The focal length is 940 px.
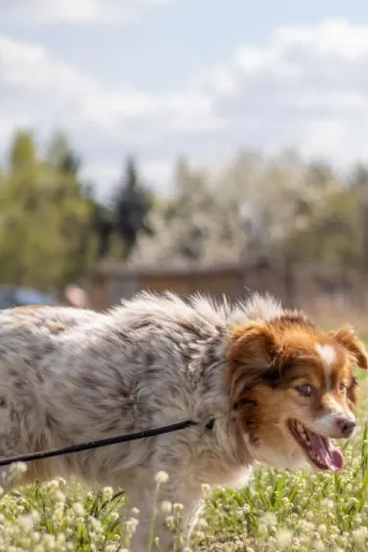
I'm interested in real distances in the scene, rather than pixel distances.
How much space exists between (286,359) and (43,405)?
4.63 ft

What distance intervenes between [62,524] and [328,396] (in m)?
1.70

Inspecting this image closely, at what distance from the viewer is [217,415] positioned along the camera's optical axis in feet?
16.4

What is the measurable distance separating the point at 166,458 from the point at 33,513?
3.84 ft

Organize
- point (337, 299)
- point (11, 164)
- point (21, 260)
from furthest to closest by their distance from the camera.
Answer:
point (11, 164), point (21, 260), point (337, 299)

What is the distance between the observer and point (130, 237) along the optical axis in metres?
71.0

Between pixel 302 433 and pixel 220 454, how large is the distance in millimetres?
461

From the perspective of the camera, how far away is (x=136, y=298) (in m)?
5.90

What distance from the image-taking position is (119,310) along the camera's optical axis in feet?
18.7

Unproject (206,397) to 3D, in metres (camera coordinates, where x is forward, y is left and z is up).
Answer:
(5.06, -0.12, -0.65)

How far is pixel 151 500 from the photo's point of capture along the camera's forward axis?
194 inches

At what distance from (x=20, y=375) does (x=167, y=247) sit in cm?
6177

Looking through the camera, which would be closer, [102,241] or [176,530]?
[176,530]

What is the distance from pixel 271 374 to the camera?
4914mm

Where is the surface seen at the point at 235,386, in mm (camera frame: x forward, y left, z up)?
(4995, -276, -588)

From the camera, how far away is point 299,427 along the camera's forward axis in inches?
195

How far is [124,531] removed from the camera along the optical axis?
5081 millimetres

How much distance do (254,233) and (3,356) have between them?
6005cm

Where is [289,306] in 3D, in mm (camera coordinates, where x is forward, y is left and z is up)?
(31981, -3591, -1029)

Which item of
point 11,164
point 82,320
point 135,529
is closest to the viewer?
point 135,529

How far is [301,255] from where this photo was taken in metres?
57.5

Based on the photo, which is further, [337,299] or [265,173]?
[265,173]
